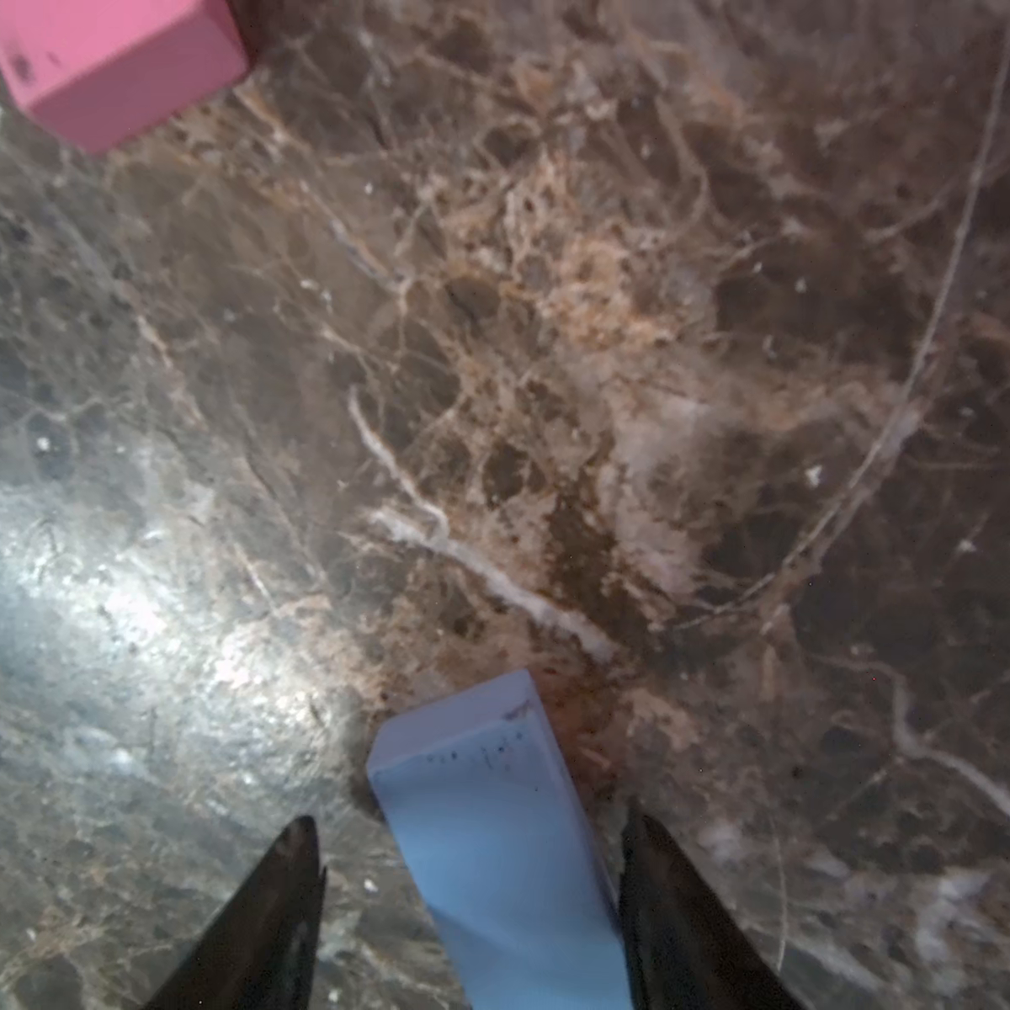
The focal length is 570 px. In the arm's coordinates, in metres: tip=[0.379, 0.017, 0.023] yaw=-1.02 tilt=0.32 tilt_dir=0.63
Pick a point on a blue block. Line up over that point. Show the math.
Blue block: at (465, 762)
Going straight down, the gripper lands at: (469, 842)
Offset right in the picture ~ 0.000 m
Offset up in the picture ~ 0.017 m
Picture right, in the arm's axes = (cos(yaw), sin(yaw)) = (cos(-1.02), sin(-1.02)) = (0.523, -0.852)
Picture up, in the arm's axes = (-sin(yaw), cos(yaw)) = (0.852, 0.523)
Move = offset right * picture right + offset up * picture up = 0.000 * (0.523, -0.852) + 0.017 * (0.852, 0.523) = (0.014, 0.009) m
New position = tip + move = (0.379, 0.017) + (0.014, 0.009) = (0.393, 0.026) m
Length of the move = sqrt(0.014**2 + 0.009**2) = 0.017 m
Lined up before the move (within 0.02 m)? 0.017 < 0.02, so yes
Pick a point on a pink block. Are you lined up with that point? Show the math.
Pink block: at (106, 65)
Going straight down, the gripper lands at: (469, 842)
Offset right in the picture ~ -0.046 m
Offset up in the picture ~ 0.107 m
Picture right, in the arm's axes = (cos(yaw), sin(yaw)) = (cos(-1.02), sin(-1.02)) = (0.523, -0.852)
Picture up, in the arm's axes = (-sin(yaw), cos(yaw)) = (0.852, 0.523)
Move = offset right * picture right + offset up * picture up = -0.046 * (0.523, -0.852) + 0.107 * (0.852, 0.523) = (0.067, 0.095) m
New position = tip + move = (0.379, 0.017) + (0.067, 0.095) = (0.446, 0.112) m
Length of the move = sqrt(0.067**2 + 0.095**2) = 0.116 m
Lined up (within 0.02 m)? 0.116 >= 0.02, so no
